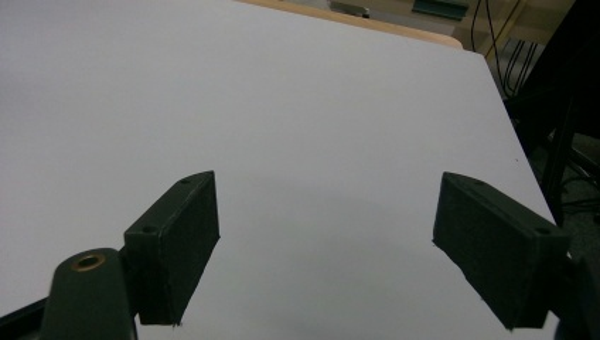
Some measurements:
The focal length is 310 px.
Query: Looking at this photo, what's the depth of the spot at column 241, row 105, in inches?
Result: Depth: 10.1 inches.
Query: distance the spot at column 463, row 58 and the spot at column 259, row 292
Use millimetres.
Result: Roughly 366 millimetres in a straight line.
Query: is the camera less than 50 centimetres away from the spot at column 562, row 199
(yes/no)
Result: no
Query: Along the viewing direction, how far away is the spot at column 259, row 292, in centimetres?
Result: It's 15.4 centimetres away.
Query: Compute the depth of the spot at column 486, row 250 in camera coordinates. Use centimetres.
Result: It's 7.8 centimetres away.
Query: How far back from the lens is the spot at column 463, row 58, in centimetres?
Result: Somewhere near 37.2 centimetres.
